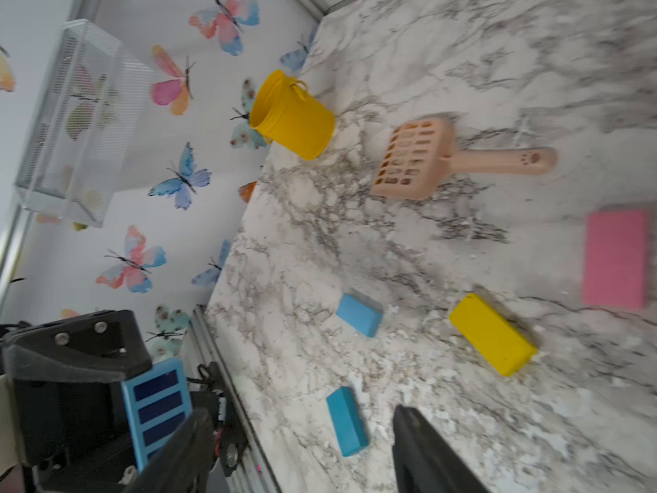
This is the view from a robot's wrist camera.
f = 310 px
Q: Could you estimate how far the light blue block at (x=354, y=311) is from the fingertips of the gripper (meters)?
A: around 0.283 m
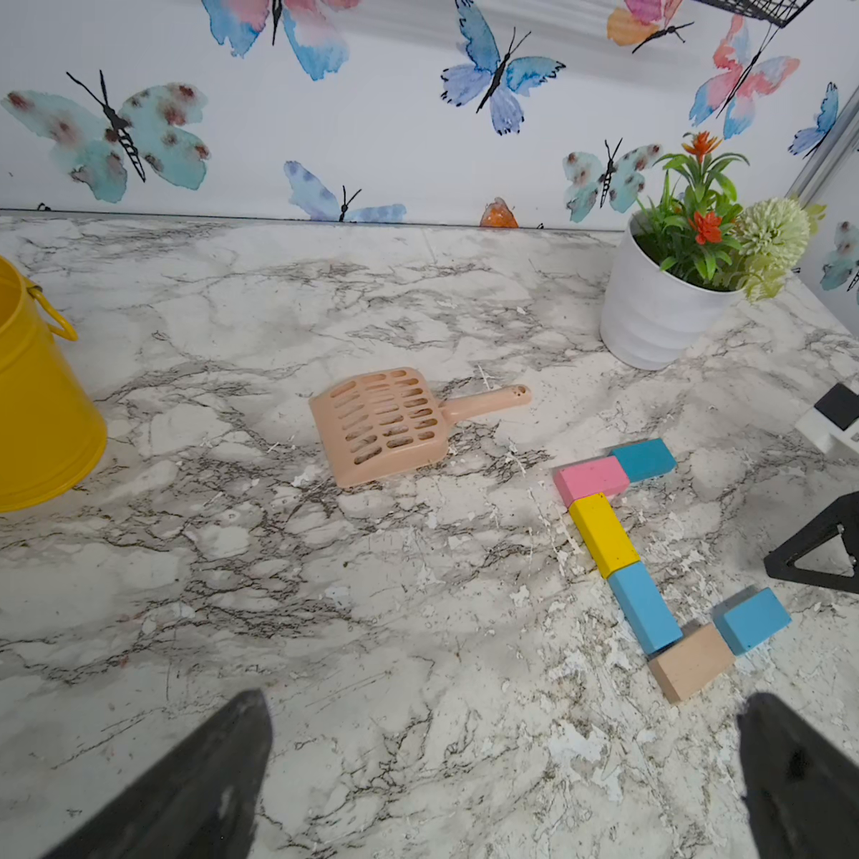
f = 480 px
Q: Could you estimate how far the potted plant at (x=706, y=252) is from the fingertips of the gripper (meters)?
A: around 0.429 m
